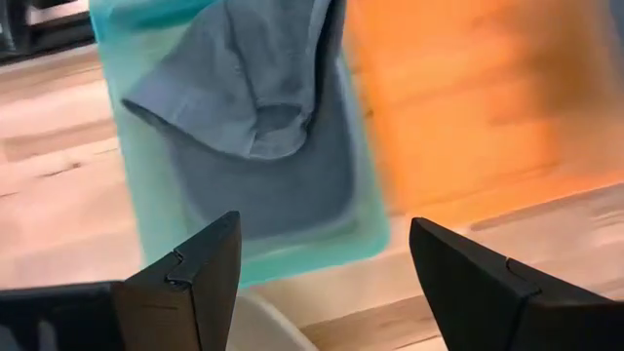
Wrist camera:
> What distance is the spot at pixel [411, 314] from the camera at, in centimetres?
31.2 cm
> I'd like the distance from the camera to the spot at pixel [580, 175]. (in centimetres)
32.7 cm
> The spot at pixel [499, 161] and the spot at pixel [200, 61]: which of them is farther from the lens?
the spot at pixel [499, 161]
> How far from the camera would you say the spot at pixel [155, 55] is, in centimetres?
30.5 cm
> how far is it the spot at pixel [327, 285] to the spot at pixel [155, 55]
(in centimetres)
28.0 cm
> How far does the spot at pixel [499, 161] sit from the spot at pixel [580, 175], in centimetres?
8.9 cm
